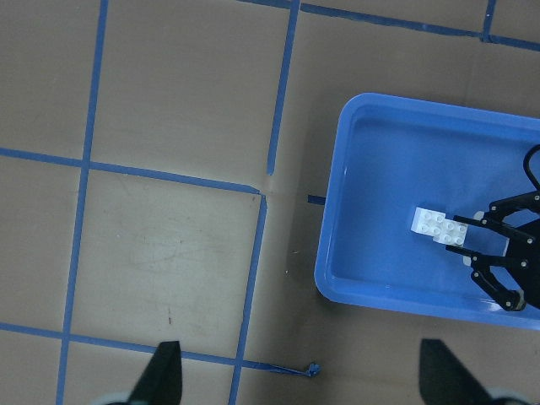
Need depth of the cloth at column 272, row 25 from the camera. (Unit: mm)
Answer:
can't see any cloth
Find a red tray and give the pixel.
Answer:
no red tray visible
Guess how far pixel column 409, row 120 is from the lens. (Unit: mm)
Answer:
503 mm
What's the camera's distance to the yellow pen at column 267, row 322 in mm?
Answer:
yellow pen not found
Point to the tray.
Answer:
column 337, row 278
